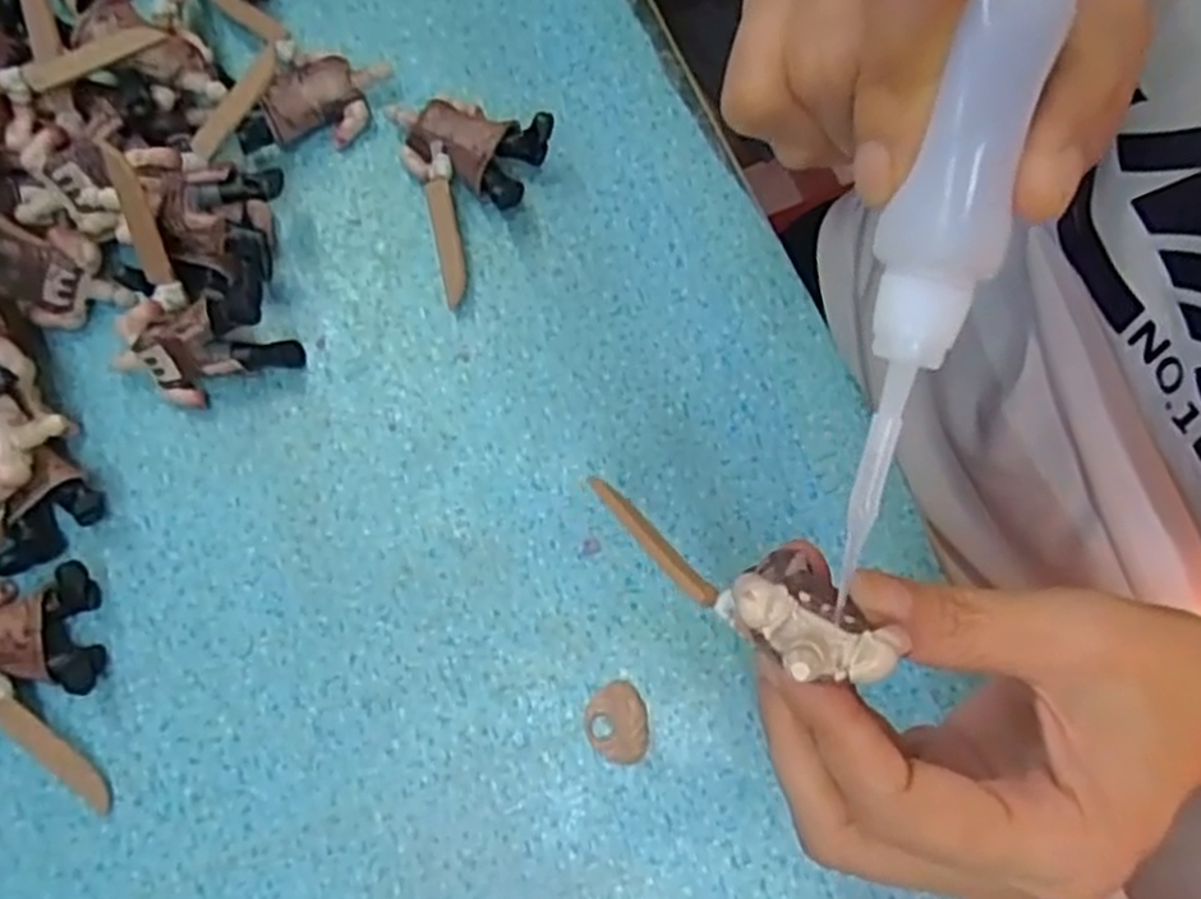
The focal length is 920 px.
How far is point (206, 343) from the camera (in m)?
0.290
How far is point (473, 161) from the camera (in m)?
0.321
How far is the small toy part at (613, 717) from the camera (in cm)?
28.8
